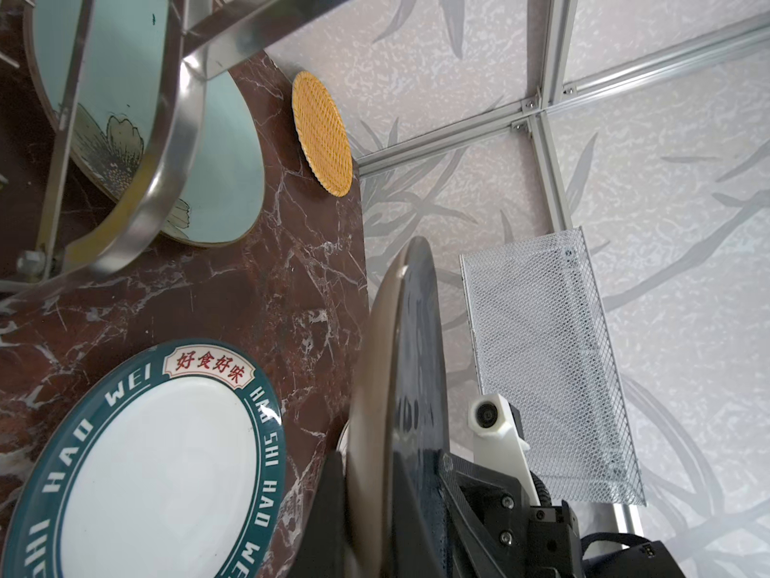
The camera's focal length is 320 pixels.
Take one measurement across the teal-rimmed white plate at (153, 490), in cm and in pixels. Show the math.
Real span ≈ 19.3 cm
Edges: (39, 458), (285, 458)
Span in the image = 285 − 39 = 246 px
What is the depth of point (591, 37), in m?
0.510
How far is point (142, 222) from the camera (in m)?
0.119
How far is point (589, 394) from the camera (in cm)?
50.5
